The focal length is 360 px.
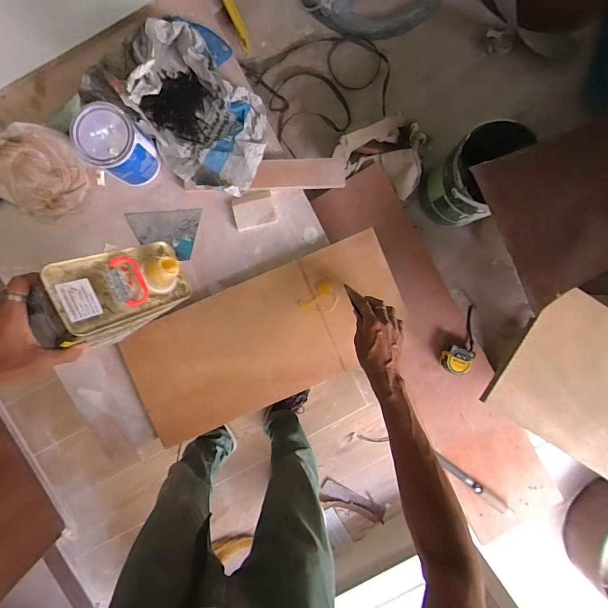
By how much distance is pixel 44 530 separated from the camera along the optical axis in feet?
4.183

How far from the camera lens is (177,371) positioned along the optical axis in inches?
28.22

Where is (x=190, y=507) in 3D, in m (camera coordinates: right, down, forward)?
(-0.235, 0.423, 0.738)

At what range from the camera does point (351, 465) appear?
4.512 feet

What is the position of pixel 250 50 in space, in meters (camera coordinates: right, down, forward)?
(-0.131, -0.622, 0.872)

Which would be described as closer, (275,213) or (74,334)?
(74,334)

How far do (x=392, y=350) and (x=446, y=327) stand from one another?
35.5 cm

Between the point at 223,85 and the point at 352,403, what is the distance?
3.527 feet

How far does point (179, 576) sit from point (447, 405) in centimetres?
70.2

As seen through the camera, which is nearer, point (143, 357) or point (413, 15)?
point (143, 357)

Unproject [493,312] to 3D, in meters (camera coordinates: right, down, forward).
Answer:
(0.553, 0.024, 1.039)

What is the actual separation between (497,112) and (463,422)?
0.807 m

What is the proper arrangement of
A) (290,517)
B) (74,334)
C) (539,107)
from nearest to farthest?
(74,334) < (290,517) < (539,107)

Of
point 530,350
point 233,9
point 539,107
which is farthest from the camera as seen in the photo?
point 539,107

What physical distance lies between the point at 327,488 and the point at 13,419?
116.9cm

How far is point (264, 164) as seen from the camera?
673 mm

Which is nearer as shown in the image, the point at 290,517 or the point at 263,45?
the point at 290,517

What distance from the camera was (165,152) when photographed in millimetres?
680

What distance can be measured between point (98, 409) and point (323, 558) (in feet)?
1.713

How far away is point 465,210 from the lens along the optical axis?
2.527 feet

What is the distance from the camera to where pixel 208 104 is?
0.695 m

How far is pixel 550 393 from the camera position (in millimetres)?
662

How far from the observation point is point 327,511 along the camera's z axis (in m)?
1.417
